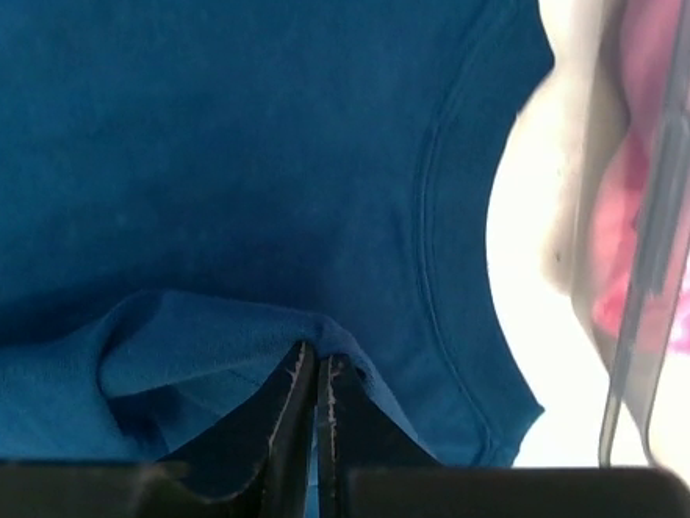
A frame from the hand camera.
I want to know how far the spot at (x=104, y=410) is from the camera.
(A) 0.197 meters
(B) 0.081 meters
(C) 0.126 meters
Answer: A
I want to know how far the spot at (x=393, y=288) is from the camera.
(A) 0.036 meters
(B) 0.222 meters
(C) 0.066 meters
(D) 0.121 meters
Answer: B
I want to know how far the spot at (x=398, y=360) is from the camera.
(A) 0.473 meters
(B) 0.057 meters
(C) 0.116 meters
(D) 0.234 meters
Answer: D
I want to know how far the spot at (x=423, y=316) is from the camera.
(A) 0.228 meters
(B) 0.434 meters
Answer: A
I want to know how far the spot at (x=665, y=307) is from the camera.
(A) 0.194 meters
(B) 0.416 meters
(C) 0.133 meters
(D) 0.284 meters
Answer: C
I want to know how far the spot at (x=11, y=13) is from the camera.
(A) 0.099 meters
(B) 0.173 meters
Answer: B
